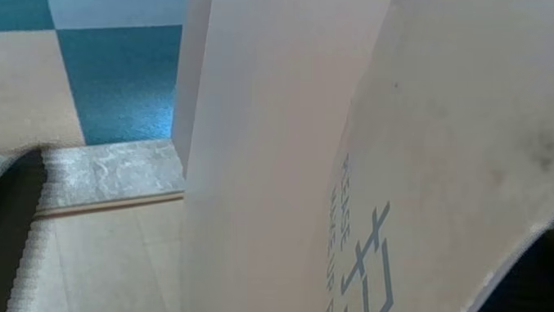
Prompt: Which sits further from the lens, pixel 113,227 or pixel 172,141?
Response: Pixel 172,141 is the more distant one.

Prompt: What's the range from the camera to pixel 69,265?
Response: It's about 1.15 meters away.

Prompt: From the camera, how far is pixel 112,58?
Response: That's 1.82 meters.

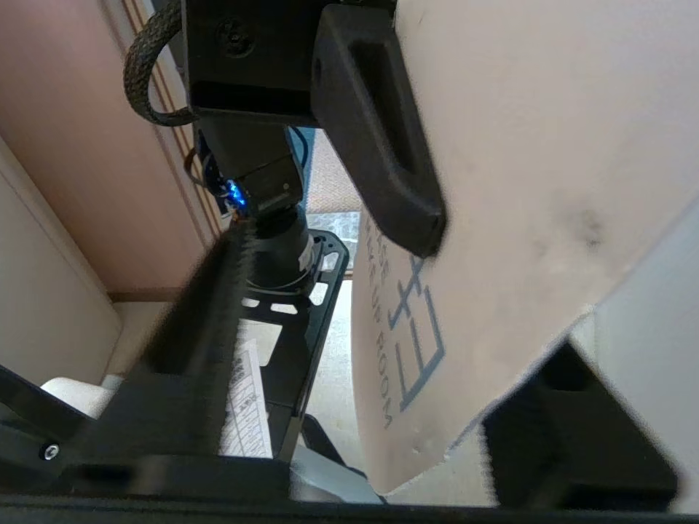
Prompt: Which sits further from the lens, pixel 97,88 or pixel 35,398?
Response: Pixel 97,88 is the more distant one.

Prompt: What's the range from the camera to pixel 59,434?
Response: It's about 0.18 meters away.

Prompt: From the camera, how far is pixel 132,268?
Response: That's 1.09 meters.

